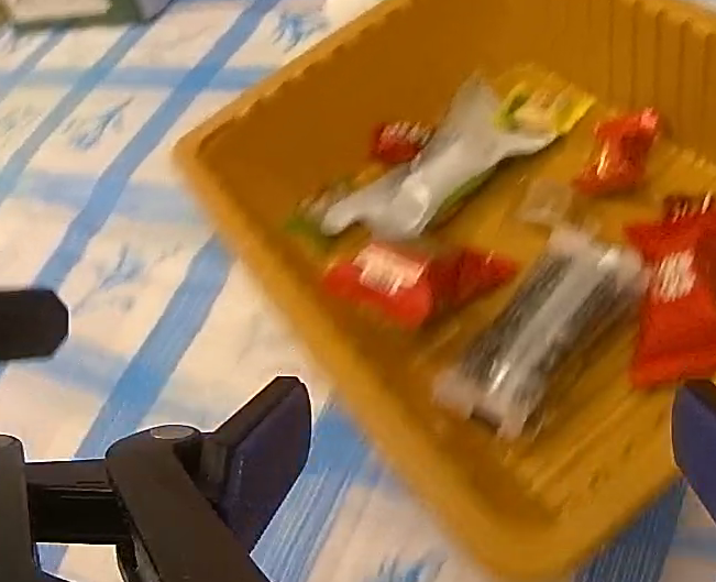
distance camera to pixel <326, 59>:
392 mm
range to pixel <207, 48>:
579 mm
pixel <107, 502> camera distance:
91 mm
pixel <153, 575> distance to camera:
73 mm
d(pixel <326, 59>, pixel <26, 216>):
256 mm
